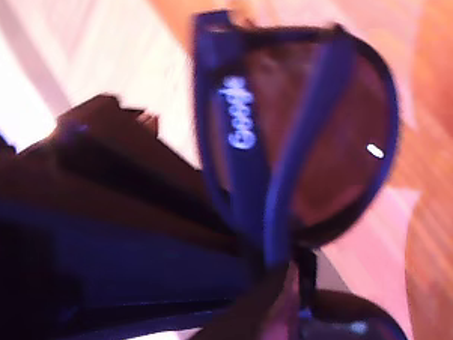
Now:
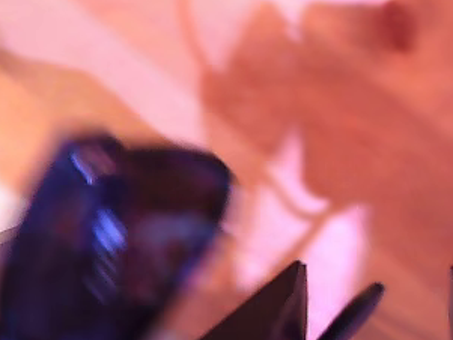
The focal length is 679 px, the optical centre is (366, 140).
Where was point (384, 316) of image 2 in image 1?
out of view
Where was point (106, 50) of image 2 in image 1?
hidden
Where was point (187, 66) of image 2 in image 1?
[428, 84]
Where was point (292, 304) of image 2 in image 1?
on the gripper
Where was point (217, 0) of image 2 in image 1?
out of view
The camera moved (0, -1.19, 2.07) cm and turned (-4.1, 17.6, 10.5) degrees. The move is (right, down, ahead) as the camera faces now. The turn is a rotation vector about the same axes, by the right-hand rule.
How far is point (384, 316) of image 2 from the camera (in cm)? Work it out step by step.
In image 1: out of view, so can't triangulate
Depth by eye ≈ 23.8 cm
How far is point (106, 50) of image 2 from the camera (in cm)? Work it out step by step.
In image 1: hidden, so can't triangulate
Depth by eye ≈ 25.0 cm
